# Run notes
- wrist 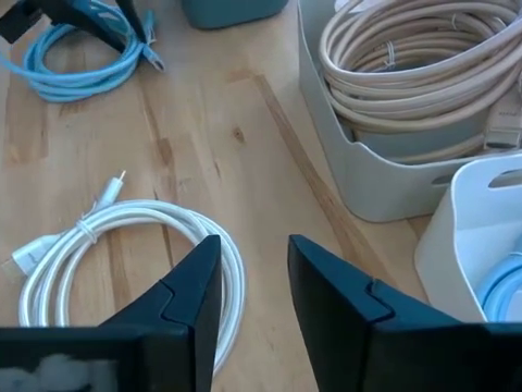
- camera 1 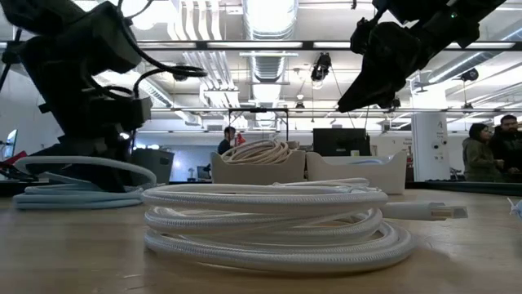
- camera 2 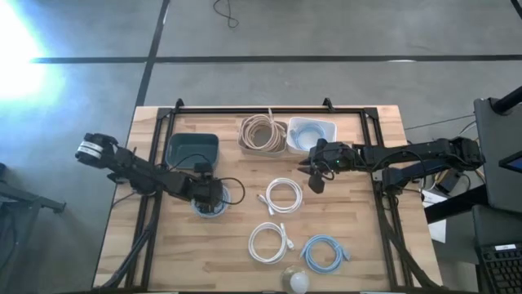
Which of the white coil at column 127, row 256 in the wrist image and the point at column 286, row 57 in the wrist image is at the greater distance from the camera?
The point at column 286, row 57 in the wrist image.

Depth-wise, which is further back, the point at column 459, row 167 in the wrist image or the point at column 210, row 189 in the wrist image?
The point at column 210, row 189 in the wrist image.

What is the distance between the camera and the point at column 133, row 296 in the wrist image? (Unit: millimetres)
245 mm.

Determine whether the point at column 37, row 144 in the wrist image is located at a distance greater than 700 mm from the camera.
No.

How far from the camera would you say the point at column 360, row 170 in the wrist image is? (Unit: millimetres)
232 mm.

